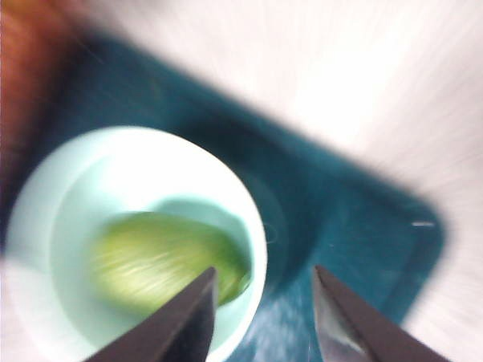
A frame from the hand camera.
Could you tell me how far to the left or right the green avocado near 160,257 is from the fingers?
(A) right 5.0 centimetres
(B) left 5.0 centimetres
(B) left 5.0 centimetres

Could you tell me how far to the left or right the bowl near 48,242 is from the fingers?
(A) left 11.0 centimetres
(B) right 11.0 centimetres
(A) left 11.0 centimetres

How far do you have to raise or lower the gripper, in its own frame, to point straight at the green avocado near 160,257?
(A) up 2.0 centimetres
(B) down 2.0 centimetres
(B) down 2.0 centimetres

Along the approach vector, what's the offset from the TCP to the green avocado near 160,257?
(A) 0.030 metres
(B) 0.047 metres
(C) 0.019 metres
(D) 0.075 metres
(B) 0.047 metres

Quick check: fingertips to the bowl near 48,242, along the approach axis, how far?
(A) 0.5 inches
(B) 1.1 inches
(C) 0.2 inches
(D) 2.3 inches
(D) 2.3 inches

